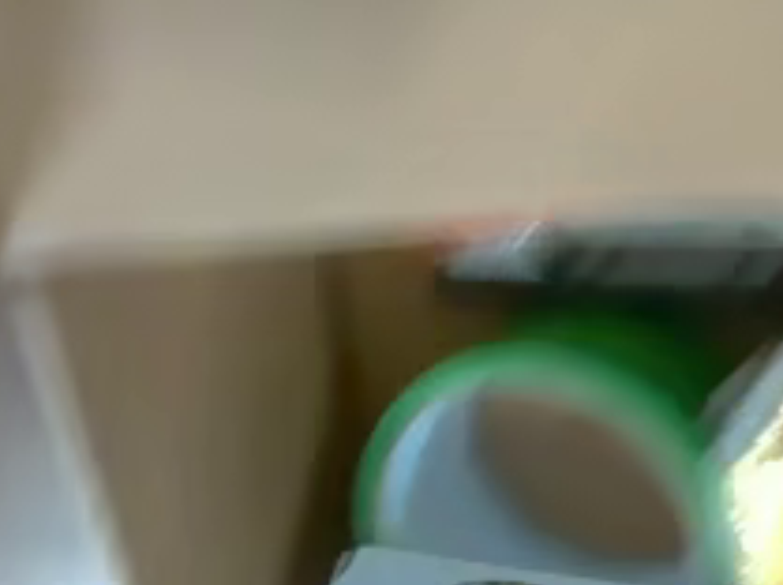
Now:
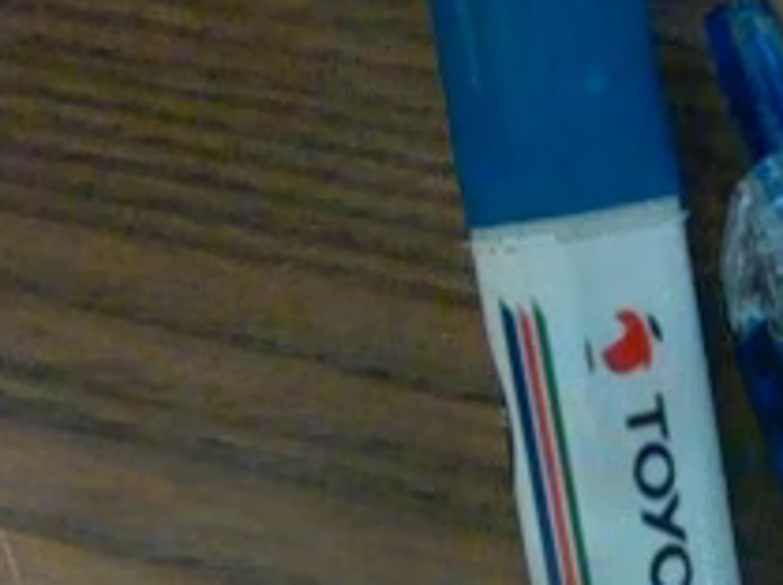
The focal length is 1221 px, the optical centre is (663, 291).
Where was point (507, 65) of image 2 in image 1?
out of view
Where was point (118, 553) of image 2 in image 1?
out of view
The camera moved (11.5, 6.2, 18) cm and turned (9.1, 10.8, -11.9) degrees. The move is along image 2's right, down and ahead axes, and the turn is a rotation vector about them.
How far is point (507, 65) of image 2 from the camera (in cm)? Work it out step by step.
Match in image 1: out of view, so can't triangulate
Estimated depth ≈ 8.1 cm
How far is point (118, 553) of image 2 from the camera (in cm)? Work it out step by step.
Match in image 1: out of view, so can't triangulate
Estimated depth ≈ 10.6 cm
